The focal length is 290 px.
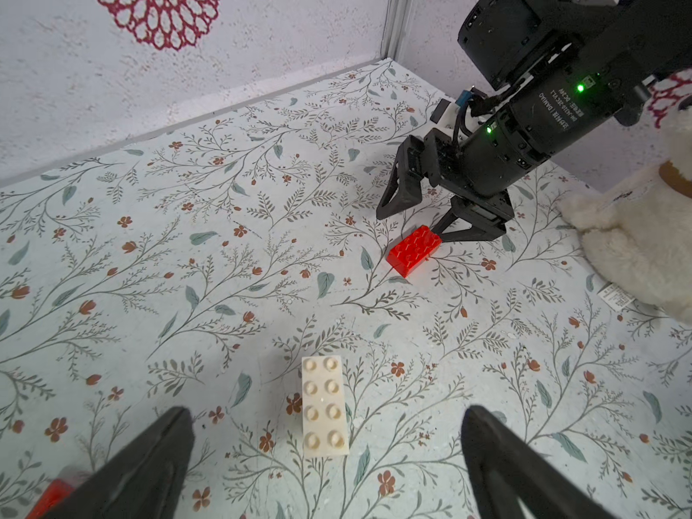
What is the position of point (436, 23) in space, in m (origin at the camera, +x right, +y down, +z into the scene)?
(0.191, -0.470, 0.624)

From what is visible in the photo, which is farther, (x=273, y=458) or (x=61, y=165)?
(x=61, y=165)

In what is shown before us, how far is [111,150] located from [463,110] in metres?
0.458

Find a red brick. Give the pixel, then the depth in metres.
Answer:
(414, 250), 0.347 metres

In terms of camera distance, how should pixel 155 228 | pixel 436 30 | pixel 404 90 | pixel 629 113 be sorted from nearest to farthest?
1. pixel 629 113
2. pixel 155 228
3. pixel 404 90
4. pixel 436 30

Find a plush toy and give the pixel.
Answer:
(666, 242)

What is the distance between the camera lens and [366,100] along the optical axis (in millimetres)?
534

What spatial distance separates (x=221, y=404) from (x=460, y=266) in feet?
0.964

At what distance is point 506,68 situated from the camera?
225 mm

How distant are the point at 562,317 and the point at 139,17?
631mm

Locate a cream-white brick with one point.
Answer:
(325, 407)

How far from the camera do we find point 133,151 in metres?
0.400

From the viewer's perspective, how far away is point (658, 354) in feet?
1.087

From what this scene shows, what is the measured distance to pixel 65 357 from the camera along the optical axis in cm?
25.6

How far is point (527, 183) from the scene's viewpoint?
467 millimetres

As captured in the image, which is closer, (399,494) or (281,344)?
(399,494)

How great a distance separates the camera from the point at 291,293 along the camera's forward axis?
1.034ft

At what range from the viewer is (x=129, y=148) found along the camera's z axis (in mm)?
401

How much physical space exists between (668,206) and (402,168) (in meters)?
0.304

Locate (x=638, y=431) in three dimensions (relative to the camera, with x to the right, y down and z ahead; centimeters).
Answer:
(27.5, 15.1, 28.5)
